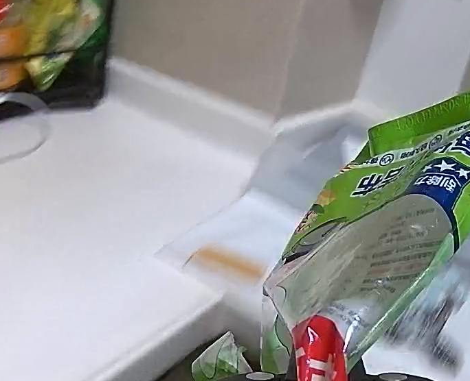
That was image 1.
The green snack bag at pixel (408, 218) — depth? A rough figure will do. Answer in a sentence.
The green snack bag at pixel (408, 218) sits about 0.13m away.
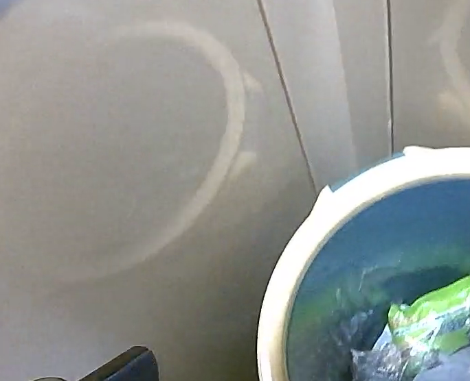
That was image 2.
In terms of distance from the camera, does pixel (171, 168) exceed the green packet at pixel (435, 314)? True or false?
false
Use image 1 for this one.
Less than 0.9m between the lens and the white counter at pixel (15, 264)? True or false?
true
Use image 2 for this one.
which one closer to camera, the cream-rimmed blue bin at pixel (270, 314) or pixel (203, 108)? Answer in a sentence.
Pretty sure it's pixel (203, 108).
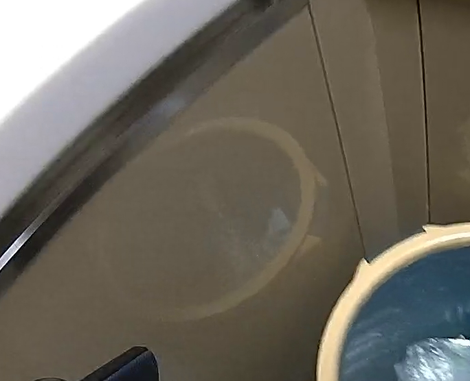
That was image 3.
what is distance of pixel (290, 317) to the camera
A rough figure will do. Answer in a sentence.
It's roughly 0.47m from the lens.
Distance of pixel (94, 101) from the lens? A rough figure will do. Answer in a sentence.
I'd estimate 0.24m.
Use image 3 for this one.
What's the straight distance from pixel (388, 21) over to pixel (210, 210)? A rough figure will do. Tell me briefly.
Straight line: 0.21m.
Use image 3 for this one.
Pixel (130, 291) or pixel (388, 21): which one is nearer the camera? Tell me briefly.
Looks like pixel (130, 291).
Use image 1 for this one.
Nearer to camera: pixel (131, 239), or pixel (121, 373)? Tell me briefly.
Looks like pixel (121, 373).
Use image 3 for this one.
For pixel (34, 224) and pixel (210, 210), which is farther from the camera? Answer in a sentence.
Pixel (210, 210) lies farther out.
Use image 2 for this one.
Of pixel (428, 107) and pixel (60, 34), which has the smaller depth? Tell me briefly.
Pixel (60, 34), I think.
